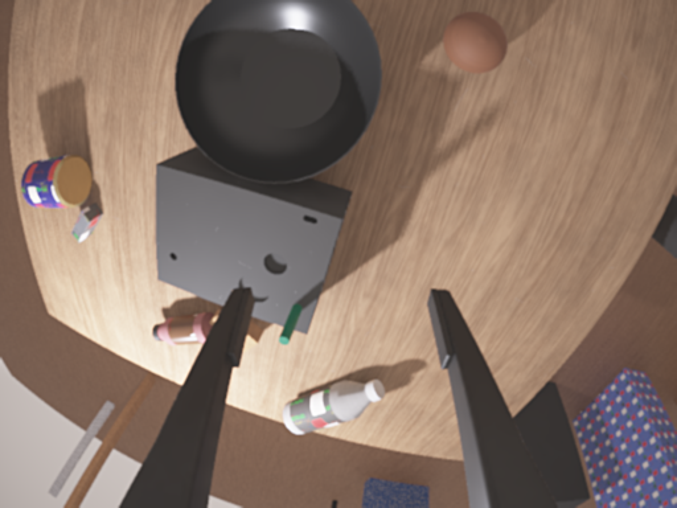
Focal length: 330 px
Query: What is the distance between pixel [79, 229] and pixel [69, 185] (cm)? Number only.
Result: 8.2
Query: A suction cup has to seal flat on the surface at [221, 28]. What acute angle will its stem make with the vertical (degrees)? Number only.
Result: 55
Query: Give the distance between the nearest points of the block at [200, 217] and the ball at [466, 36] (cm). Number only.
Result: 16.3
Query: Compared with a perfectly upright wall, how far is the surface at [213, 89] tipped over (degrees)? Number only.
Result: 44
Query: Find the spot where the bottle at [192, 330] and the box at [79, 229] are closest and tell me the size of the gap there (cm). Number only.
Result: 18.1
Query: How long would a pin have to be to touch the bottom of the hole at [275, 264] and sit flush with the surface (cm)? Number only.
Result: 0.6
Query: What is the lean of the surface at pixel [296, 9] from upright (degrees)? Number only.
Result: 49
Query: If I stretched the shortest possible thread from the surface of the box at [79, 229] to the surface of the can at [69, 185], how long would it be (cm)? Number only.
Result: 1.0
